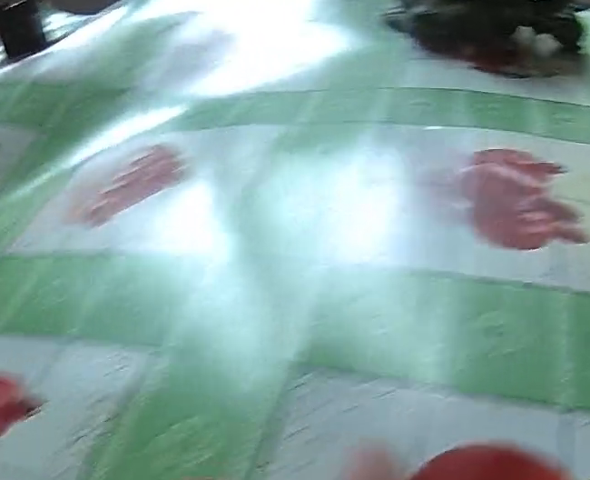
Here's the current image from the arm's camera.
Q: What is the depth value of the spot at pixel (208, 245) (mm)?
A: roughly 266 millimeters
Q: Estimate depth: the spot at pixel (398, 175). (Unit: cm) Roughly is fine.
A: roughly 29 centimeters
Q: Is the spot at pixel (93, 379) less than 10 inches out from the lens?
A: yes
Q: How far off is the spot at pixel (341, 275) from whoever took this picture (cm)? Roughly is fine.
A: roughly 23 centimeters
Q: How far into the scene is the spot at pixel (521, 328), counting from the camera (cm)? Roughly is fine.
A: roughly 20 centimeters
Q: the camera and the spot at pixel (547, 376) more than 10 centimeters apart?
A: yes
